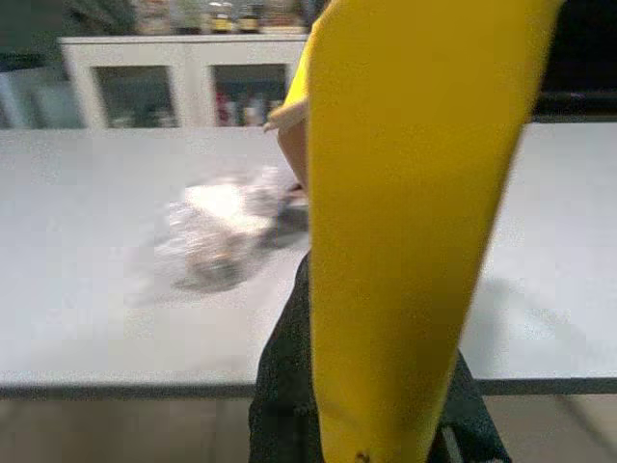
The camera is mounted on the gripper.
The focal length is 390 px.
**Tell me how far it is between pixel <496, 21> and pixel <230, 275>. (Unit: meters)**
The direct distance between pixel <496, 21> and pixel <230, 275> works out to 0.33 m.

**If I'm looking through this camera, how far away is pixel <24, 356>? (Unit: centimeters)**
Relative to the camera, pixel <24, 356> sits at a depth of 28 cm.

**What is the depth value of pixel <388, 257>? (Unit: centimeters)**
The range from the camera to pixel <388, 257> is 5 cm.

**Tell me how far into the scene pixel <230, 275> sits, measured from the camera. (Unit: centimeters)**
The distance between the lens and pixel <230, 275> is 35 cm.

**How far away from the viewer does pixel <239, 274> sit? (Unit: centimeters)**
The camera sees pixel <239, 274> at a depth of 35 cm.

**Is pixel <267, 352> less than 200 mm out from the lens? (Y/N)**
Y

